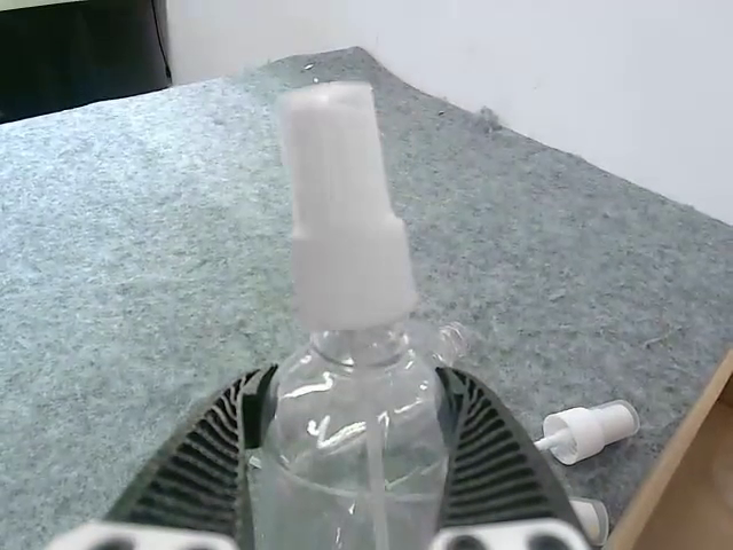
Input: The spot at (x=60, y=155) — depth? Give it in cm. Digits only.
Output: 46.8
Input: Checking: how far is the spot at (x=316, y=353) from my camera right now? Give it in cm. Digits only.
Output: 11.9
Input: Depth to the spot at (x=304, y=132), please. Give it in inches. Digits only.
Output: 4.1
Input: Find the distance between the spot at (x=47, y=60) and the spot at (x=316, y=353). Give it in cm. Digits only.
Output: 125.1
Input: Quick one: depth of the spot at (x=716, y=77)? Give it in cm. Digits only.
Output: 46.1
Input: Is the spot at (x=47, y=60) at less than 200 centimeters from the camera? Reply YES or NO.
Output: YES
